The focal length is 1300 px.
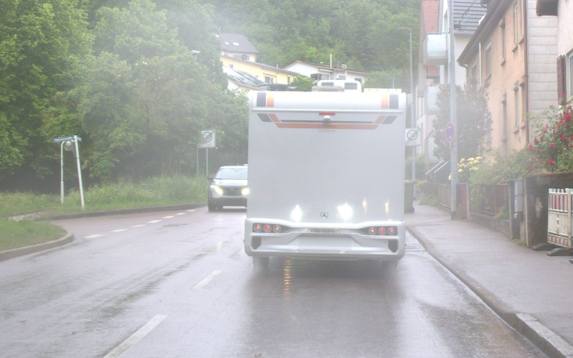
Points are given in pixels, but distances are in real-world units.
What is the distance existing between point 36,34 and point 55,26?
1038 millimetres

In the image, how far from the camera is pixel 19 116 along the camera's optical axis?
59.3 meters

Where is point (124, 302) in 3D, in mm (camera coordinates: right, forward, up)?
(-1764, 14107, -1337)

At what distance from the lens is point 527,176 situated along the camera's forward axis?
28746 mm

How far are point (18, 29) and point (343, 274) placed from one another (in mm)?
44744

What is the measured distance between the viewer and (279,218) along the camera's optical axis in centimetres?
1756

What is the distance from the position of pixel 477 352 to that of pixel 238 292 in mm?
5185

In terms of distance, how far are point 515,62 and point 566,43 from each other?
6.29 m

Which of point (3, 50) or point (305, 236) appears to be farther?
point (3, 50)

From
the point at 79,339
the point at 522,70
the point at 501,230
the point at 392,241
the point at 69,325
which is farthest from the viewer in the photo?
the point at 522,70

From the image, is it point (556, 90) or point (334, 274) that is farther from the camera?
point (556, 90)

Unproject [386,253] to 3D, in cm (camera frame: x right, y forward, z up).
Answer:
(134, 1750, -100)

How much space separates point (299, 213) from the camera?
17.6 meters

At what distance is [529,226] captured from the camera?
2595 centimetres

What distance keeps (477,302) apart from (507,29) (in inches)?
1397

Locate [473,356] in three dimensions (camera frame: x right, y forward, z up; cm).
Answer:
(153, 1058, -144)

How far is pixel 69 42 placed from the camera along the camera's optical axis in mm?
61189

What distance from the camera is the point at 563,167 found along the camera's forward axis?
26.8 metres

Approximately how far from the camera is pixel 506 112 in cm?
4894

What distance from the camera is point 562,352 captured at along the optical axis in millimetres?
10255

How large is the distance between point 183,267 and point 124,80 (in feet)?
103

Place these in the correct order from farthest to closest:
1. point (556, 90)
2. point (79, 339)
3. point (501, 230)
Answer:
point (556, 90) → point (501, 230) → point (79, 339)

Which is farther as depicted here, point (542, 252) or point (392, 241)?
point (542, 252)
